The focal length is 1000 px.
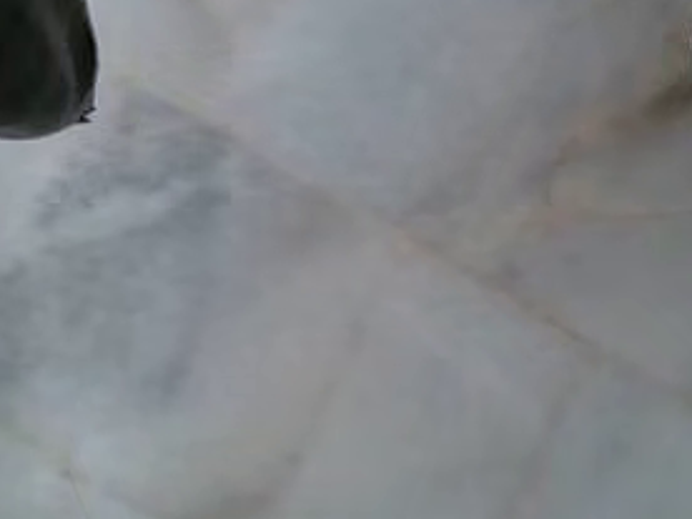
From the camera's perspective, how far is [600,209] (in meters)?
0.634

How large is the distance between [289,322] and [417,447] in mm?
117

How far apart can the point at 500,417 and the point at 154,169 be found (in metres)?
0.274

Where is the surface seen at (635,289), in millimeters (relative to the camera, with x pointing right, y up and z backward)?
(187, -19, -642)

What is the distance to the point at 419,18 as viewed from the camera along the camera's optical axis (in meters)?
0.613

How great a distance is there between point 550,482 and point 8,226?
0.387 meters

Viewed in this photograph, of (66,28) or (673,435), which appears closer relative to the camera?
(66,28)

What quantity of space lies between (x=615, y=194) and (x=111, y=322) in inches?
13.14

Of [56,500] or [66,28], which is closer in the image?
[66,28]

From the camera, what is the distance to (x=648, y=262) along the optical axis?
63.9cm

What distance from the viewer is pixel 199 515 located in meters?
0.674

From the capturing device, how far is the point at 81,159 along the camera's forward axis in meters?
0.639

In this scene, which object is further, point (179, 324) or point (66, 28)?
point (179, 324)

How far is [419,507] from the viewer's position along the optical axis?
66.8 cm

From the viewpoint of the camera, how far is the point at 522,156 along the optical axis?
2.064 ft

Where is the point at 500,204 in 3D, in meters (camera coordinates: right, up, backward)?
(0.099, 0.036, -0.635)

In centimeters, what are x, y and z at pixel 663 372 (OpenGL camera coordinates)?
(20.7, -7.3, -65.0)

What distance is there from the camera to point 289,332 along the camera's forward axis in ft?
2.143

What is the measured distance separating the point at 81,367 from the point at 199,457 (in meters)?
0.096

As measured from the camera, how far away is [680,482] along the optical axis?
0.660 metres

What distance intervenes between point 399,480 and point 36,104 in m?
0.596
